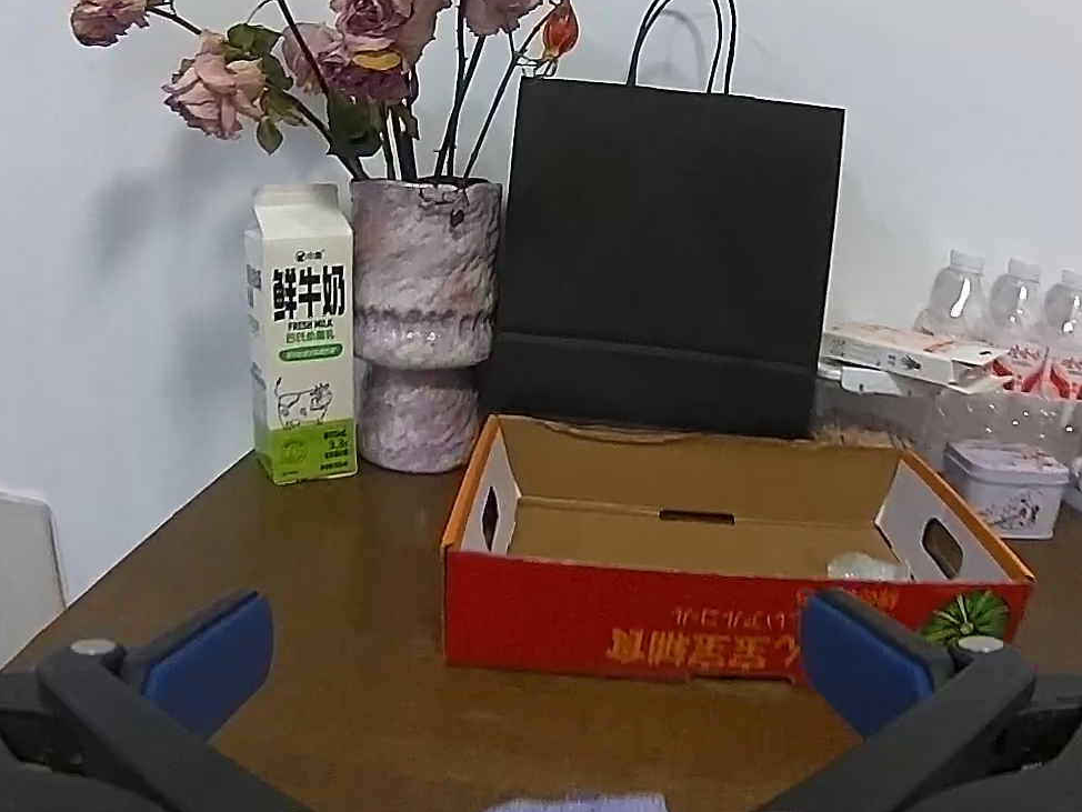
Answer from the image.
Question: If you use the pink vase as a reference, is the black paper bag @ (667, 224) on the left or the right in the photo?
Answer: Right.

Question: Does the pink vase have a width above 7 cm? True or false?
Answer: True.

